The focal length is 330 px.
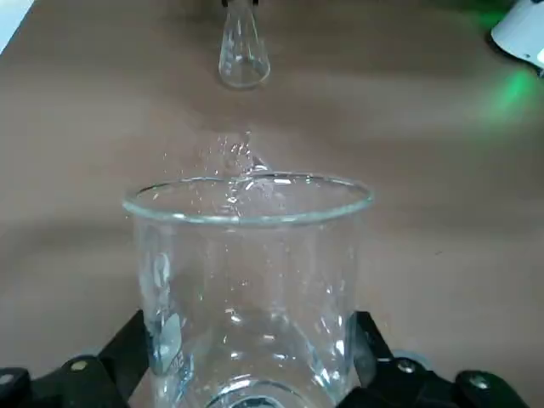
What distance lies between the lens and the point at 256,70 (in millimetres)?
585

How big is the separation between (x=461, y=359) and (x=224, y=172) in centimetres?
35.8

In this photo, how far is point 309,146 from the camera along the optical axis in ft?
1.636

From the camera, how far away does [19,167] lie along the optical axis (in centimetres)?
43.4

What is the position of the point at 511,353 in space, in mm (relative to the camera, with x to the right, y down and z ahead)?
(259, 158, 356)

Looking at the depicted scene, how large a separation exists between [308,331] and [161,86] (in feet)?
1.556

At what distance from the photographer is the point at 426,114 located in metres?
0.561

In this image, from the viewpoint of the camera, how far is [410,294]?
384 millimetres

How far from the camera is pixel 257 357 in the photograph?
0.185 m

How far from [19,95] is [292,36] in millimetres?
487

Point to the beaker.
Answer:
[246, 280]

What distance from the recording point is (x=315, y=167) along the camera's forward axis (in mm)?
478

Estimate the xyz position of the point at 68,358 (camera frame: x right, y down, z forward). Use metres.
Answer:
(-0.201, 0.146, 0.319)

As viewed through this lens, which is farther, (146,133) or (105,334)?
(146,133)

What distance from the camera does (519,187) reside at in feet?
1.601

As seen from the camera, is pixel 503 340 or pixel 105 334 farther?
pixel 503 340

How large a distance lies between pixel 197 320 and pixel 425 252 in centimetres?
32.4
